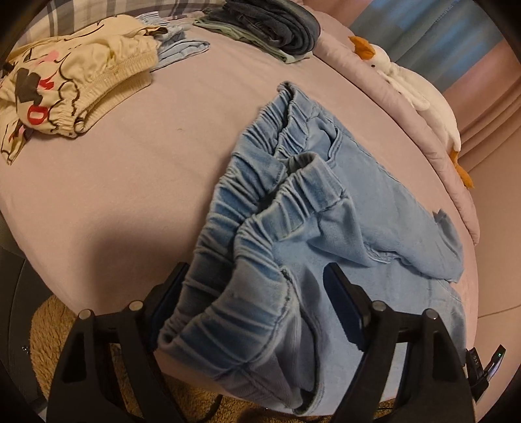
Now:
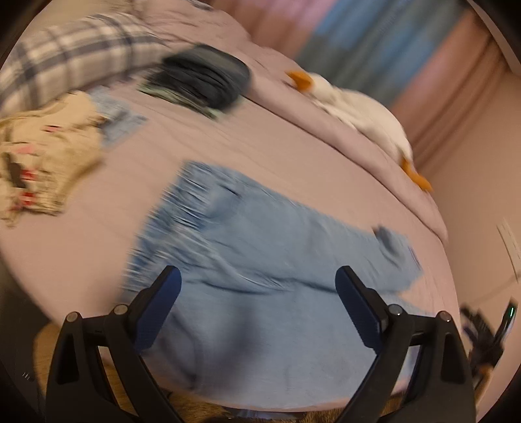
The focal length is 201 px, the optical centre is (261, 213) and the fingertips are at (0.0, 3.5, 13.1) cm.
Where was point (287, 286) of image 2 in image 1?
[385, 259]
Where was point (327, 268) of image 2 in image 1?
[415, 245]
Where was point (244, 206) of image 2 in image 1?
[339, 154]
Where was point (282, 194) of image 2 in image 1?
[369, 152]
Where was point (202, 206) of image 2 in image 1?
[303, 139]
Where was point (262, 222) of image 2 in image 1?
[358, 177]
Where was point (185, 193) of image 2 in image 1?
[288, 116]
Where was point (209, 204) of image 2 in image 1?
[308, 140]
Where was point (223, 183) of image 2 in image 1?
[320, 120]
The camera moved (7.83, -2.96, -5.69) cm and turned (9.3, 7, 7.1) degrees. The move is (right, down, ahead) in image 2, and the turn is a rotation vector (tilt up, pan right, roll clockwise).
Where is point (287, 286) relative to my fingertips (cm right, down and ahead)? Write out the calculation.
Same point in image 1: (385, 259)
Lens distortion: too large to triangulate
Depth by eye ≈ 23.5 cm
Right of the camera ≈ 3.2 cm
Down from the camera ≈ 9.0 cm
Offset = (right, down, depth) - fingertips = (3.2, 9.0, 23.5) - (0.0, 3.5, 13.1) = (3.2, 5.5, 10.4) cm
Between the fingers? no
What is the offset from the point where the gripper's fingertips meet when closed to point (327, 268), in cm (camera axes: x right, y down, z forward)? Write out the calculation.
Same point in image 1: (415, 245)
Lens distortion: too large to triangulate
Depth by eye ≈ 26.0 cm
Right of the camera ≈ 9.1 cm
Down from the camera ≈ 7.7 cm
Offset = (right, down, depth) - fingertips = (9.1, 7.7, 26.0) - (0.0, 3.5, 13.1) = (9.1, 4.2, 12.9) cm
Between the fingers? no
